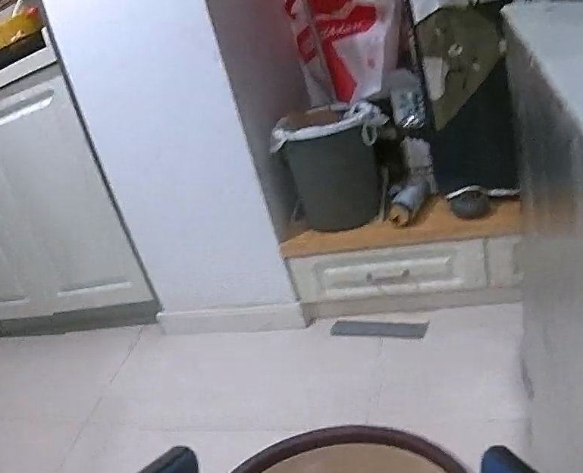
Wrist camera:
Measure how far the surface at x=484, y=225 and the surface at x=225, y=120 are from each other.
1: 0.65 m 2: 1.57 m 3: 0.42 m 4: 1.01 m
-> 1: 0.65 m
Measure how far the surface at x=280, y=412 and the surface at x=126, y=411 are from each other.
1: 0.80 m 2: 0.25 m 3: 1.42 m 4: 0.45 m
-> 4: 0.45 m
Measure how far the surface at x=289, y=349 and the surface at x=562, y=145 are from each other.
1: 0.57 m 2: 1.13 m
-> 2: 1.13 m
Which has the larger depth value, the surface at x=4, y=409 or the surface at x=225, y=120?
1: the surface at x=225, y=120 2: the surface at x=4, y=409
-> 2: the surface at x=4, y=409
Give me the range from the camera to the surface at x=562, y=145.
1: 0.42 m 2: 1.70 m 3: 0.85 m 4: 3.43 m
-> 1: 0.42 m
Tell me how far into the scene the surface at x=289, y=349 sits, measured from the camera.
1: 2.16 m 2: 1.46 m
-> 2: 1.46 m
